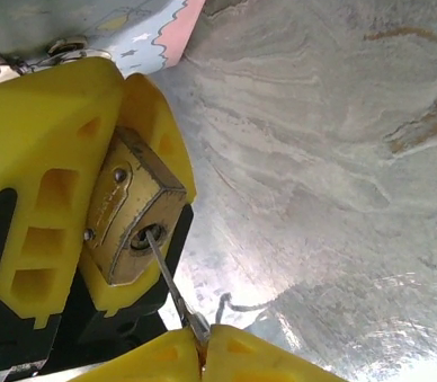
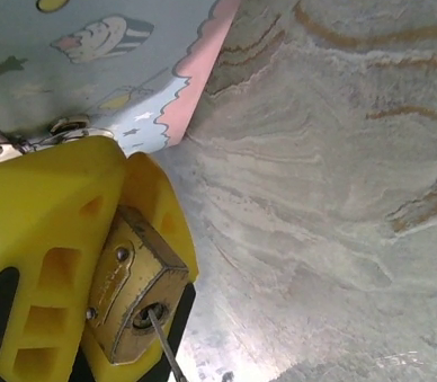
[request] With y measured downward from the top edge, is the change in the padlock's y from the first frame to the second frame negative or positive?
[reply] positive
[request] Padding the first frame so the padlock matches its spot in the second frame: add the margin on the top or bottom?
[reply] top
